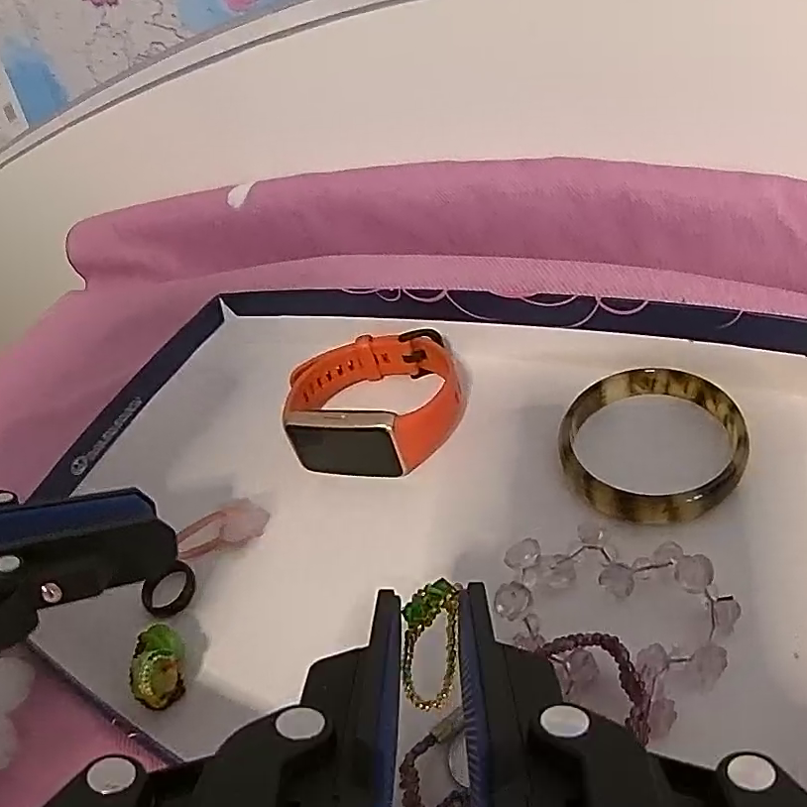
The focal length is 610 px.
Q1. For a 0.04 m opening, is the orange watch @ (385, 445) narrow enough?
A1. No.

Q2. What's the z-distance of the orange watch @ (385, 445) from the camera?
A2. 19.7 cm.

